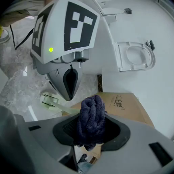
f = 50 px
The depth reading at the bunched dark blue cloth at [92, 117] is 76 mm.
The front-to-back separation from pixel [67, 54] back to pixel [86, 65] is 328 mm.
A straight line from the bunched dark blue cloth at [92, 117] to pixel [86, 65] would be 393 mm long.
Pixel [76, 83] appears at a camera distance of 144 mm.
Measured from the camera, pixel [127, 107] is 319 mm away.
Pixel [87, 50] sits 82 mm from the camera.
